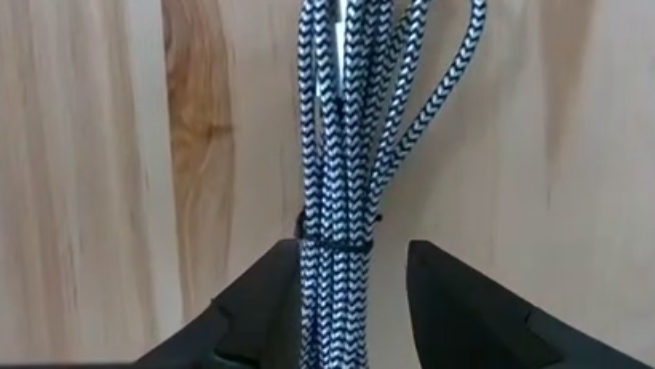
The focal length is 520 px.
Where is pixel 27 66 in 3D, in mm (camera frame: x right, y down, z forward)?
(-70, -27, 118)

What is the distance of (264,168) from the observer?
0.434 ft

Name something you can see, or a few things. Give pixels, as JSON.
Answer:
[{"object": "black-and-white braided cable", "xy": [366, 93]}]

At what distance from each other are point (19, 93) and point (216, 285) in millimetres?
66

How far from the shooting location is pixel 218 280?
134mm

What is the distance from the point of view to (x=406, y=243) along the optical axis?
143mm

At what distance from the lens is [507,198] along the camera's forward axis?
14.7 centimetres

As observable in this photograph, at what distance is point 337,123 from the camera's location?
11.8 cm

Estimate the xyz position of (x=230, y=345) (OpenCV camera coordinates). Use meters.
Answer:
(-0.012, 0.020, 0.064)

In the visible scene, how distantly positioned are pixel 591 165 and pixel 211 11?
0.373 feet

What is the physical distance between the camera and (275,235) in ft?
0.445

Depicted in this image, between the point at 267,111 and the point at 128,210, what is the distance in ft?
0.139

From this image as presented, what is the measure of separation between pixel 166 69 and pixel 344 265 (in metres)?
0.063

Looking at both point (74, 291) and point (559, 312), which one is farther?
point (559, 312)

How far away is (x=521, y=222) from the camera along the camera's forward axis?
0.149m

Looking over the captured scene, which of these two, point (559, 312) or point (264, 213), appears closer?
point (264, 213)

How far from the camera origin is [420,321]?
97 mm
